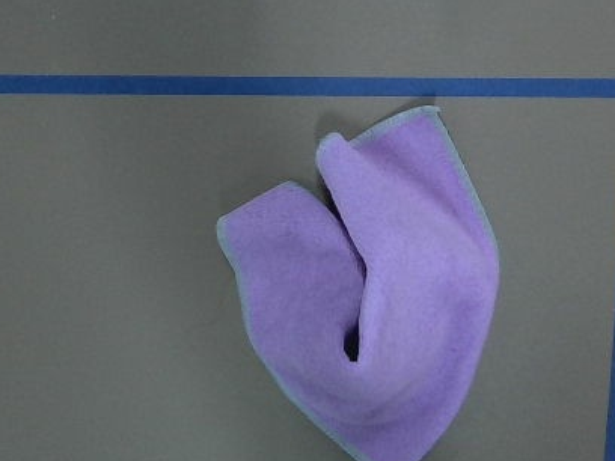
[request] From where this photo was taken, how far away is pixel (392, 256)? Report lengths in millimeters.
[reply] 312 mm or so.
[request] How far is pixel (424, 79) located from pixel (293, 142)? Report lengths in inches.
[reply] The distance is about 3.1 in.
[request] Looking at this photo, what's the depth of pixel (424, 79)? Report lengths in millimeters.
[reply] 364 mm, roughly.
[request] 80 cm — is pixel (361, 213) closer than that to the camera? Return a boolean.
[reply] true
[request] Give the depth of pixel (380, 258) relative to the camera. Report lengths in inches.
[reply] Close to 12.3 in.
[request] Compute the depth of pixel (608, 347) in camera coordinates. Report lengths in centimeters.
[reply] 39.1 cm, roughly.
